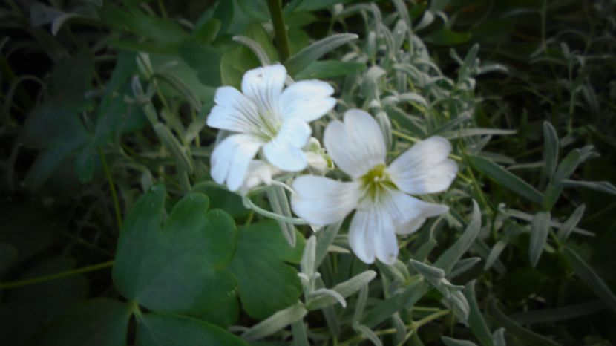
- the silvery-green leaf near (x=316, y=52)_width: 0.3 centimetres.
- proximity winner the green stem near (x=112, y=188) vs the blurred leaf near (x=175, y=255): The blurred leaf.
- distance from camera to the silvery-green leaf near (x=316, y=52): 14.1 centimetres.
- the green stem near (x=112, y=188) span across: 0.1 centimetres.
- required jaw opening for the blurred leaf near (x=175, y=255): 2.1 centimetres.
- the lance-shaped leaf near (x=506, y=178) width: 0.3 centimetres.
